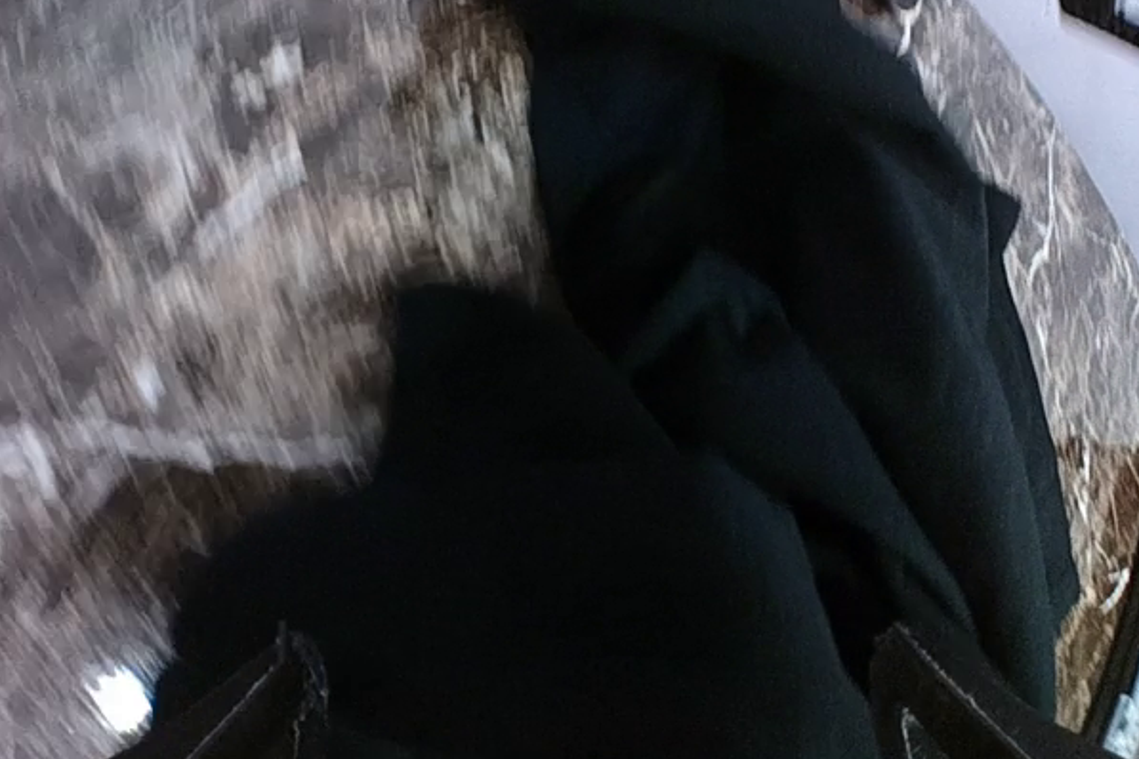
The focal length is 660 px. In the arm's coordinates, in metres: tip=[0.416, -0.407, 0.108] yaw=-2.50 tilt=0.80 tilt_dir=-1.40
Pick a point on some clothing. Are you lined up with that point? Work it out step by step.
Clothing: at (630, 548)
Going straight down, the gripper lands at: (558, 650)
Offset right in the picture ≈ 0.014 m
Offset up in the picture ≈ 0.019 m
Picture right, in the arm's axes = (cos(yaw), sin(yaw)) = (cos(-2.50), sin(-2.50)) = (-0.801, -0.598)
Picture up, in the arm's axes = (-sin(yaw), cos(yaw)) = (0.598, -0.801)
Move = offset right × picture right + offset up × picture up = 0.014 × (-0.801, -0.598) + 0.019 × (0.598, -0.801) = (0.000, -0.024) m
Goal = tip + move = (0.416, -0.407) + (0.000, -0.024) = (0.416, -0.431) m
Length of the move = √(0.000² + (-0.024)²) = 0.024 m
Lined up (within 0.02 m)? 0.024 ≥ 0.02, so no
